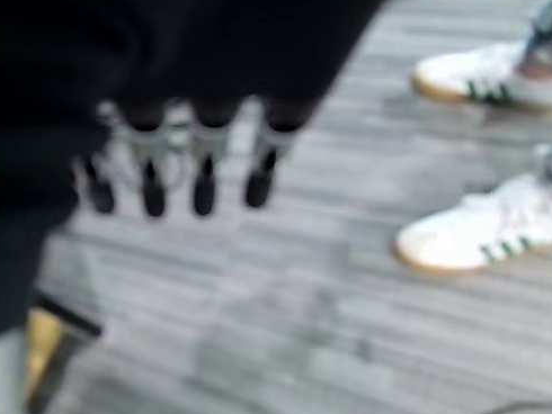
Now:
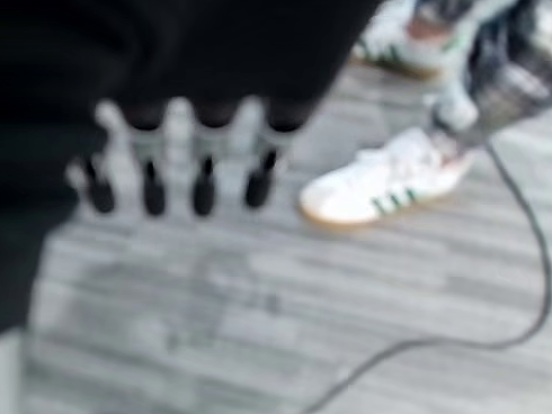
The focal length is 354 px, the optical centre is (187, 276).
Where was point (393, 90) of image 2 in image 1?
[503, 129]
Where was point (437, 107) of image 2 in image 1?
[551, 159]
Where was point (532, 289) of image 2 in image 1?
out of view
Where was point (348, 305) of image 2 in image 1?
[450, 357]
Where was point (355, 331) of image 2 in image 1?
[458, 386]
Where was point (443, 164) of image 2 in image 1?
out of view
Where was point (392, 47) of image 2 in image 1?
[502, 86]
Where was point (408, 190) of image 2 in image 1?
[522, 238]
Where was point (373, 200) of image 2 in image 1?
[481, 247]
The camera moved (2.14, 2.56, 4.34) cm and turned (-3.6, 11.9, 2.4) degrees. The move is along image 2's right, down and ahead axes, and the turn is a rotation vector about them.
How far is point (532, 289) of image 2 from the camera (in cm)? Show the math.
Same point in image 1: out of view, so can't triangulate
Depth by eye ≈ 56.6 cm
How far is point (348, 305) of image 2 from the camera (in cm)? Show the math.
Same point in image 1: (450, 357)
Lens distortion: small
Corrected for the turn = (450, 357) rotated by (3.6, -11.9, -2.4) degrees = (350, 318)
Shift in y = 318 − 305 = 13 px
Pixels from centre = 318 − 276 = 42 px
Depth = (focal length × move down − pixels from centre × move ahead) ÷ shift = (354 × 2.56 − 42 × 4.34) ÷ 13 = (906.24 − 182.28) ÷ 13 = 723.96 ÷ 13 = 55.7 cm
